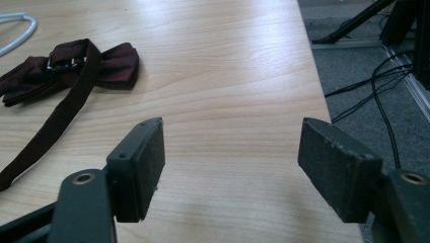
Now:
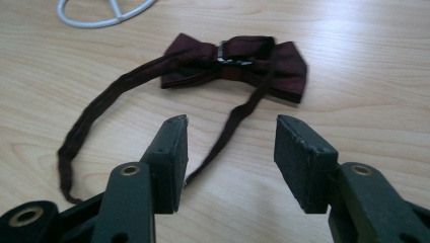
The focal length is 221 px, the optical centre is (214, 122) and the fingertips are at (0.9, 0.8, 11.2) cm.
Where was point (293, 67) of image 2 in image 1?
[124, 61]
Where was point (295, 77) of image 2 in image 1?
[126, 69]
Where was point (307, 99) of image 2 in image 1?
[139, 84]
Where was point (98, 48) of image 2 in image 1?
out of view
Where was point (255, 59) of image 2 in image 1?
[78, 60]
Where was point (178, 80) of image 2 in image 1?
[19, 95]
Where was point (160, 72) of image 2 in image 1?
[3, 91]
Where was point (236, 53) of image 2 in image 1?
[59, 58]
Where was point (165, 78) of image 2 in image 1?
[7, 96]
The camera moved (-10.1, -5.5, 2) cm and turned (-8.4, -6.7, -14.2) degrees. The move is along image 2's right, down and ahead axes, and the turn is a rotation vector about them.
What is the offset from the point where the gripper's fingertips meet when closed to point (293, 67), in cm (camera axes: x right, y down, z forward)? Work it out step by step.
In image 1: (124, 61)
Lens distortion: small
With the camera's turn undone = (124, 61) rotated by (8.4, 6.7, 14.2) degrees = (170, 10)
Parallax in x = 170 - 293 = -123 px
Pixels from centre = 170 - 214 = -44 px
Depth = (focal length * move right - pixels from centre * move ahead) / parallax = (221 * (-10.1) - (-44) * 2) / (-123) = (-2232.1 - (-88)) / (-123) = -2144.1 / (-123) = 17.4 cm
Right of the camera = (x - centre x) * depth / focal length = (293 - 214) * 17.4 / 221 = 6.2 cm
Down from the camera = (y - centre y) * depth / focal length = (67 - 122) * 17.4 / 221 = -4.3 cm
Offset = (right, down, depth) - fingertips = (6.2, -4.3, 17.4) - (0.9, 0.8, 11.2) = (5.3, -5.1, 6.2) cm
Between the fingers? no
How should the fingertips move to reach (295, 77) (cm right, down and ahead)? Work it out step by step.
In image 1: (126, 69)
Lens distortion: small
With the camera's turn undone = (126, 69) rotated by (8.4, 6.7, 14.2) degrees = (170, 19)
Parallax in x = 170 - 295 = -125 px
Pixels from centre = 170 - 214 = -44 px
Depth = (focal length * move right - pixels from centre * move ahead) / parallax = (221 * (-10.1) - (-44) * 2) / (-125) = (-2232.1 - (-88)) / (-125) = -2144.1 / (-125) = 17.2 cm
Right of the camera = (x - centre x) * depth / focal length = (295 - 214) * 17.2 / 221 = 6.3 cm
Down from the camera = (y - centre y) * depth / focal length = (77 - 122) * 17.2 / 221 = -3.5 cm
Offset = (right, down, depth) - fingertips = (6.3, -3.5, 17.2) - (0.9, 0.8, 11.2) = (5.4, -4.3, 6.0) cm
Between the fingers? no
